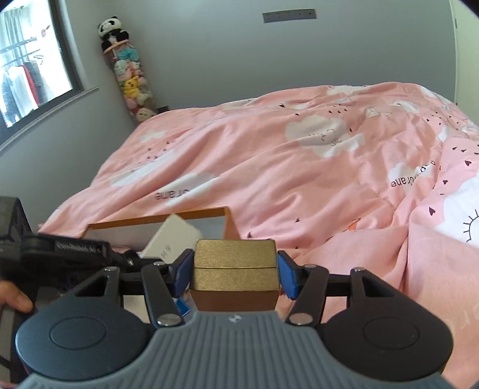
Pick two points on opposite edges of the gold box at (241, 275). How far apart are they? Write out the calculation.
Physical size: about 4.7 cm
Opposite edges: (192, 275), (278, 275)
Apparent size = 278 - 192 = 86 px
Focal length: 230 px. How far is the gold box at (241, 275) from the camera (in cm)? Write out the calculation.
Distance from the camera = focal length * physical size / apparent size = 230 * 4.7 / 86 = 12.6 cm
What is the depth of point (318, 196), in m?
0.415
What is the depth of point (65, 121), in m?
1.225
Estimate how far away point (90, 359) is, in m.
0.035
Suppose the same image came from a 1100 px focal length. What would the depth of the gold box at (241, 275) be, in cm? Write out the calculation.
Distance from the camera = focal length * physical size / apparent size = 1100 * 4.7 / 86 = 60.1 cm
